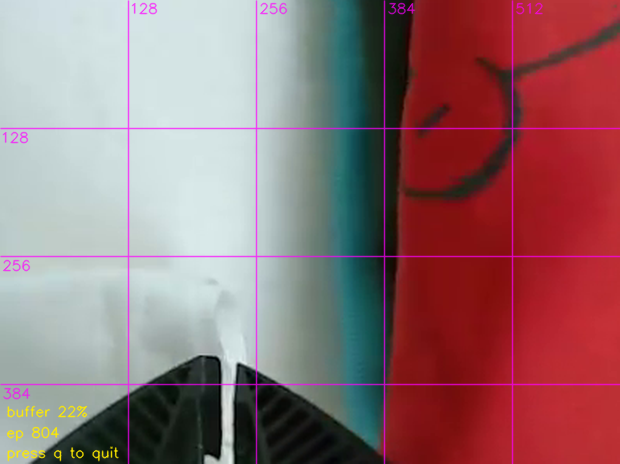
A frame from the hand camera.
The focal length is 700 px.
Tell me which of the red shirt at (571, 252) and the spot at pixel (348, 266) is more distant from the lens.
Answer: The spot at pixel (348, 266)
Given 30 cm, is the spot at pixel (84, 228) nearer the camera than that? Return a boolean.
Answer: True
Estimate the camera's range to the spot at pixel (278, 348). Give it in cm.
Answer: 16.8 cm
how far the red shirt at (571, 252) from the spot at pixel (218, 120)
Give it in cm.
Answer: 8.8 cm
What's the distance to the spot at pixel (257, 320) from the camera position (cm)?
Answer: 16.8 cm
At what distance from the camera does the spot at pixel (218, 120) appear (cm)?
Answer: 16.7 cm
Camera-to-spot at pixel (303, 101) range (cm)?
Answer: 16.7 cm
